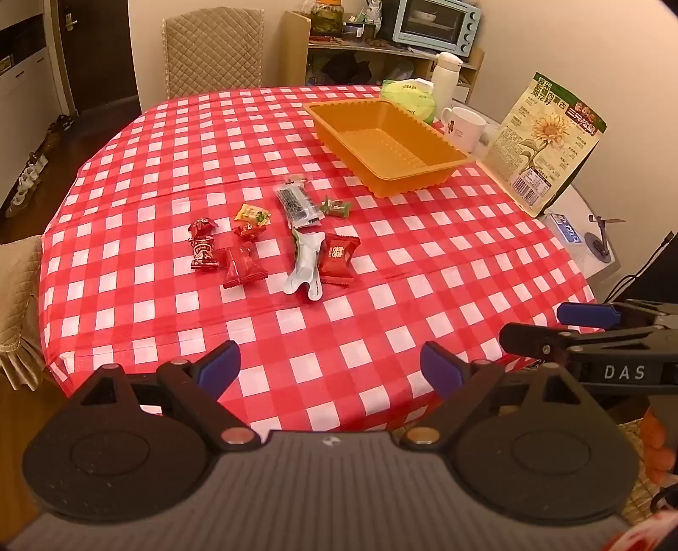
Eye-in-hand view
[INFO] more remote of the surface at <208, 79> and the small green candy near <335, 208>: the surface at <208, 79>
[INFO] the pale silvery wrapper near <305, 265> camera depth: 36.2 centimeters
[INFO] the dark bar near <297, 204> depth value: 43.1 centimeters
[INFO] depth to the red packet near <339, 257>: 37.4 centimeters
[INFO] camera depth of the table near <127, 178>: 46.6 centimeters
